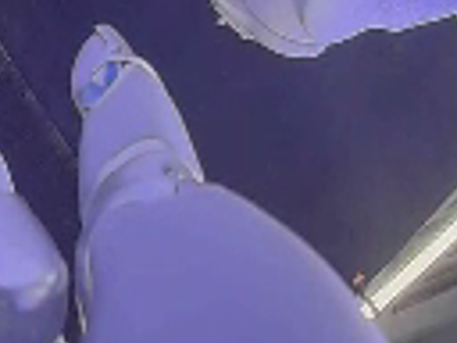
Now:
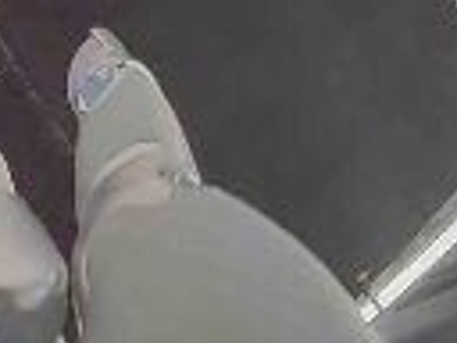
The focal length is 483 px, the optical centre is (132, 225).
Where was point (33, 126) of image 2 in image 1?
[32, 126]
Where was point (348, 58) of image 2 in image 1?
[344, 60]
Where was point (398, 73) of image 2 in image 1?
[394, 75]
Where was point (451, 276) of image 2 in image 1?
[448, 278]
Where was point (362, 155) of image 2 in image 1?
[358, 157]
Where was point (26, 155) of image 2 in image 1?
[25, 155]
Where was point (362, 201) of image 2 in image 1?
[358, 203]
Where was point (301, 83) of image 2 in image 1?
[297, 85]
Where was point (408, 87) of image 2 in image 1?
[405, 89]
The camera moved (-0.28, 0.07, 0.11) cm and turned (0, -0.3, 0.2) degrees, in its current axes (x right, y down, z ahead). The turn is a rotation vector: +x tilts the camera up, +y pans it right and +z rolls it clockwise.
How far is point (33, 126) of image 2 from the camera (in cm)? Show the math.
In image 1: (32, 126)
Lens distortion: too large to triangulate
Estimated depth ≈ 106.2 cm
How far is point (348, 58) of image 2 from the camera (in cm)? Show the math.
In image 1: (344, 60)
Lens distortion: too large to triangulate
Estimated depth ≈ 103.1 cm
